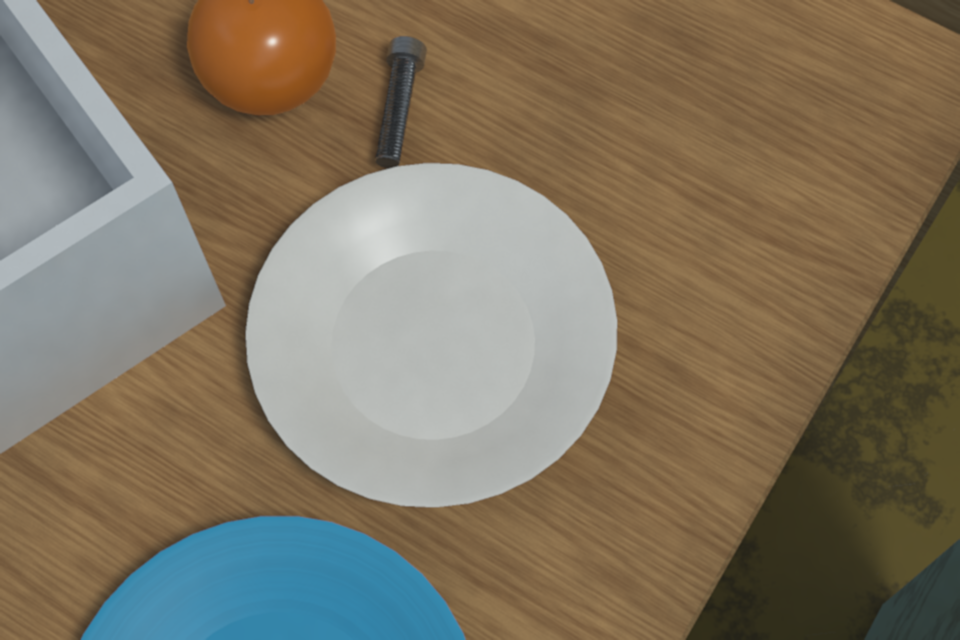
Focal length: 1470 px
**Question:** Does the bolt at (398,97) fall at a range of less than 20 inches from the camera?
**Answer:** No.

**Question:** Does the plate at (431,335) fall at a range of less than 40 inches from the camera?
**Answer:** Yes.

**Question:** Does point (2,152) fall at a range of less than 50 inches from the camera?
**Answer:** Yes.

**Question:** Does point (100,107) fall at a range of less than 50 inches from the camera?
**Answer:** Yes.

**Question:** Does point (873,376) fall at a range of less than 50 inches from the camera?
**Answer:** No.

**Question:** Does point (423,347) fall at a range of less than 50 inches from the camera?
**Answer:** Yes.

